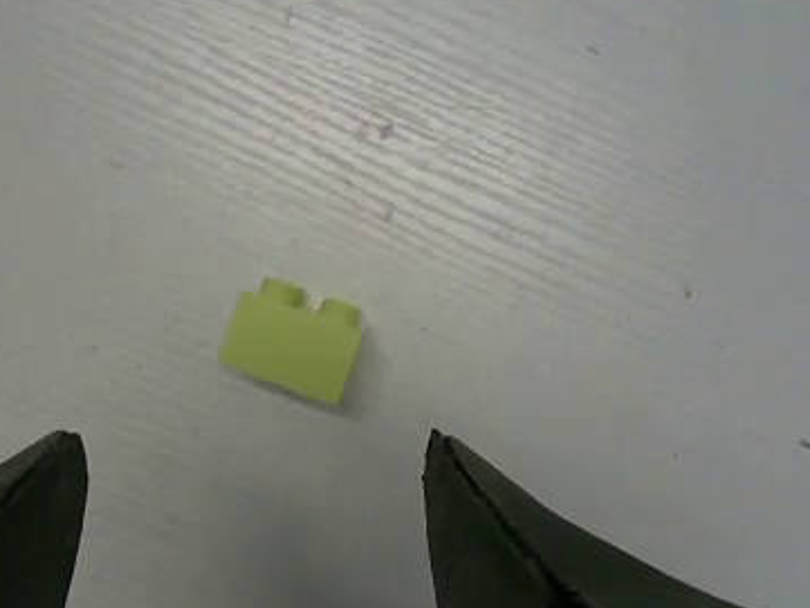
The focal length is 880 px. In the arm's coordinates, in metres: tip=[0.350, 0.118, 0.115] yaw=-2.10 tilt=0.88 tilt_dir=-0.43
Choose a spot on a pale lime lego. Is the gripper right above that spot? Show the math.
Pale lime lego: at (297, 346)
Spot straight below the gripper: (309, 412)
Offset right in the image ≈ 0.000 m
Offset up in the image ≈ 0.018 m
Image right, in the arm's axes = (cos(yaw), sin(yaw)) = (cos(-2.10), sin(-2.10)) = (-0.505, -0.863)
Image up, in the arm's axes = (-sin(yaw), cos(yaw)) = (0.863, -0.505)
Move = offset right × image right + offset up × image up = 0.000 × (-0.505, -0.863) + 0.018 × (0.863, -0.505) = (0.016, -0.009) m
Goal = tip + move = (0.350, 0.118) + (0.016, -0.009) = (0.366, 0.109) m
Length of the move = √(0.016² + (-0.009)²) = 0.018 m
Lined up (within 0.02 m)? 0.018 < 0.02, so yes
